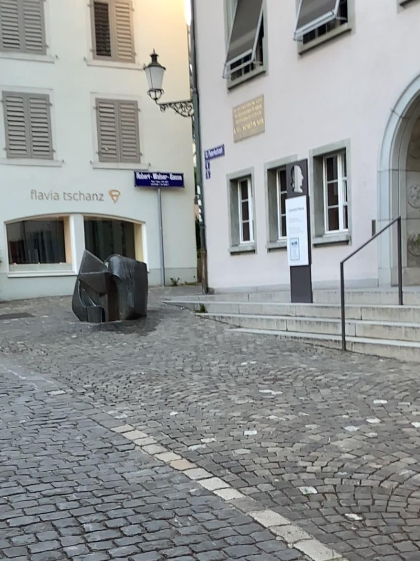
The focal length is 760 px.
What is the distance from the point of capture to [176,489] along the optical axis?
4274 mm

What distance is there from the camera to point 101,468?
15.3 feet

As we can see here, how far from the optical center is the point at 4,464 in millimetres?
4738

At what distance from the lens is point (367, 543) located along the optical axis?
3421 mm

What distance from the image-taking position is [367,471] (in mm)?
4346

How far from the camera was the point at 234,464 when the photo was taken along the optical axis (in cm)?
456

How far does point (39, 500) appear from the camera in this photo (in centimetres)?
406

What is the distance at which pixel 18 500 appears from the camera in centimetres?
405

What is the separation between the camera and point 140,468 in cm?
464
